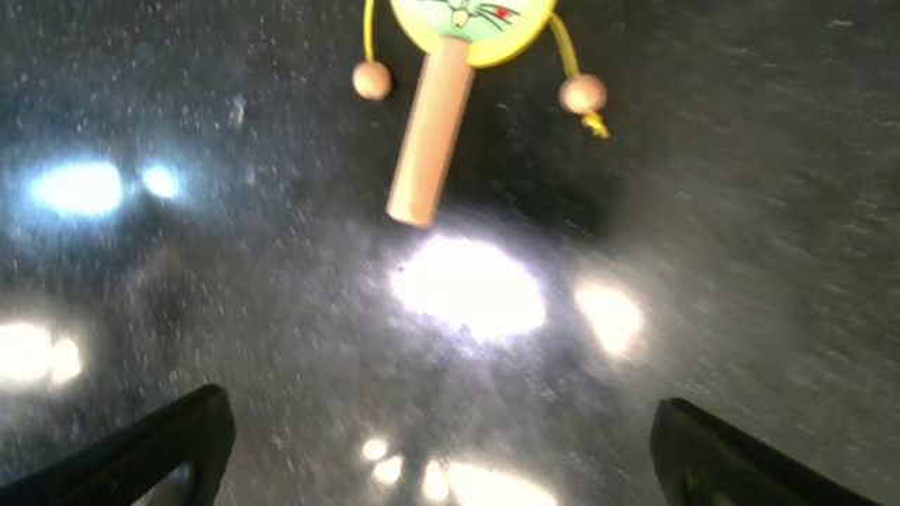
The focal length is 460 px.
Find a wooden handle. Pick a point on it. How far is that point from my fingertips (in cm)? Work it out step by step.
Where the fingertips would meet: at (449, 399), depth ≈ 9.9 cm
Wooden handle: at (445, 82), depth ≈ 13.4 cm
Forward = object depth − fingertip depth = 13.4 − 9.9 = 3.5 cm
Right of the fingertips ≈ -0.1 cm
Down from the fingertips ≈ -8.2 cm
Total distance = √(forward² + right² + down²) = √(3.5² + (-0.1)² + (-8.2)²) = 8.9 cm
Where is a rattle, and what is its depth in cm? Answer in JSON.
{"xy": [470, 34], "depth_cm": 13.0}
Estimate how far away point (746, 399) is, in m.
0.17
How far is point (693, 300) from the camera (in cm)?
16.1
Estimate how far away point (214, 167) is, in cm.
16.9
